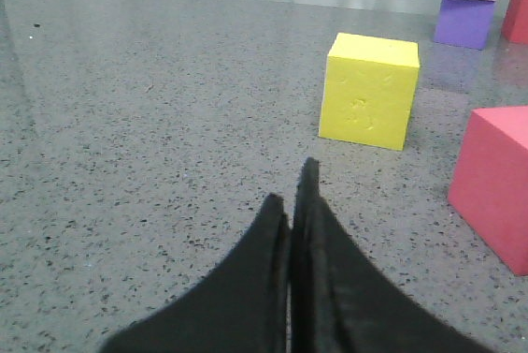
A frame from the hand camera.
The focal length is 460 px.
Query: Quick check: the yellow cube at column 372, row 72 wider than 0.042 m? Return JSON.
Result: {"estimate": true}
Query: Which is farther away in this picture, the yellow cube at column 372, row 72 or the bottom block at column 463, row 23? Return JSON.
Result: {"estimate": "bottom block"}
